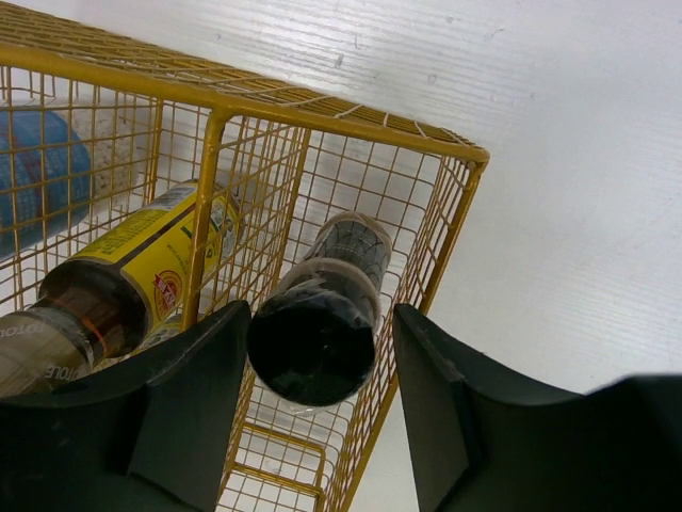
<question>Given pixel (375, 493) and the yellow-labelled bottle at pixel (161, 251), return the one farther from the camera.</question>
<answer>pixel (375, 493)</answer>
<question>what is distance of the pale-labelled bottle at pixel (32, 346) to the camera
(Unit: meters)</question>
<answer>0.104</answer>
<question>how far pixel (157, 192) from the yellow-labelled bottle at pixel (161, 251)
(Unit: meters)</question>
<answer>0.125</answer>
<question>Could you tell me how far apart pixel (350, 73) and the pale-labelled bottle at pixel (32, 346) really are (meters)?</question>
<answer>0.196</answer>
<question>Give me the depth of pixel (350, 73). (Unit: meters)</question>
<answer>0.229</answer>
<question>please estimate depth for pixel (157, 192)
(Unit: meters)</question>
<answer>0.262</answer>
